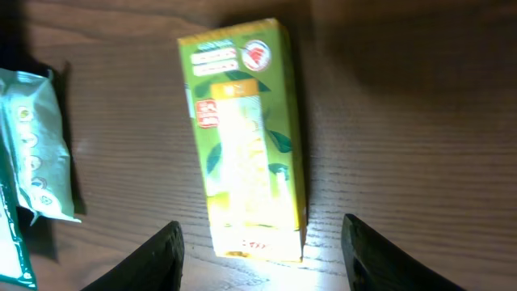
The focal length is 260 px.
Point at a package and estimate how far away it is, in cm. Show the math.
Pixel: (237, 69)
Edges: (231, 27), (266, 259)
Apparent span = √((266 - 231)² + (259 - 27)²) = 235 px
Real span ≈ 13.0 cm
Distance = focal length × real span / apparent span = 260 × 13.0 / 235 = 14.4 cm
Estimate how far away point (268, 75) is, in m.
0.13
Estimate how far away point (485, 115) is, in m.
0.14
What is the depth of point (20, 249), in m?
0.23
